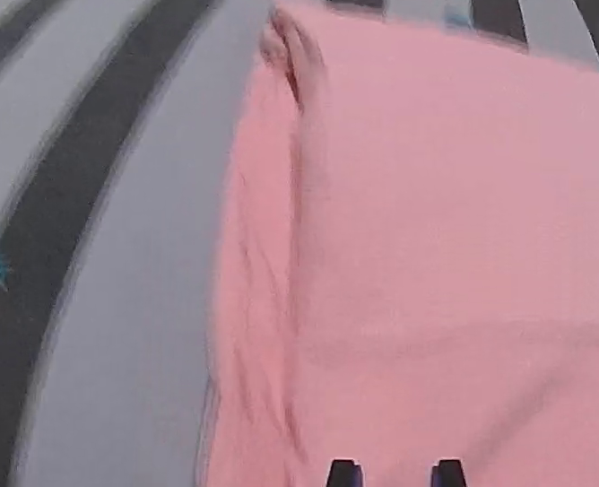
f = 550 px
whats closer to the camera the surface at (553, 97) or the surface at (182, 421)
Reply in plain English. The nearer one is the surface at (182, 421).
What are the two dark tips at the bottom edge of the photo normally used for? Gripping and picking things up
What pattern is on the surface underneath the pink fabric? It has wide dark and light grey stripes, with small touches of blue.
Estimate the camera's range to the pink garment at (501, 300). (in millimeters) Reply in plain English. I'd say 180mm.
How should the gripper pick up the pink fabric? Pinch it gently at an edge or corner and lift slowly so it doesn't bunch up.
